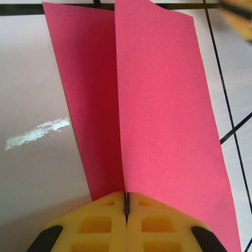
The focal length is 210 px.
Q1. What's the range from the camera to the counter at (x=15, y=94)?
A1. 7.2cm

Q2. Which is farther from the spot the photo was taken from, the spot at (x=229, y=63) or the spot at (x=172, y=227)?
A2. the spot at (x=229, y=63)

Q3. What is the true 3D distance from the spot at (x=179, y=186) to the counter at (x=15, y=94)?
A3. 9.5cm

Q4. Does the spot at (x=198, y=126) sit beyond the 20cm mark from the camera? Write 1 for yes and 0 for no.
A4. 0

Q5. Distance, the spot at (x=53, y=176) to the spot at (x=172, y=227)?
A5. 4.6cm

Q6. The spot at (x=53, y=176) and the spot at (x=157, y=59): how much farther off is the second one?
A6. 3.6cm

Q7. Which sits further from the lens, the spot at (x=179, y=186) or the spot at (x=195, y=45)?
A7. the spot at (x=195, y=45)

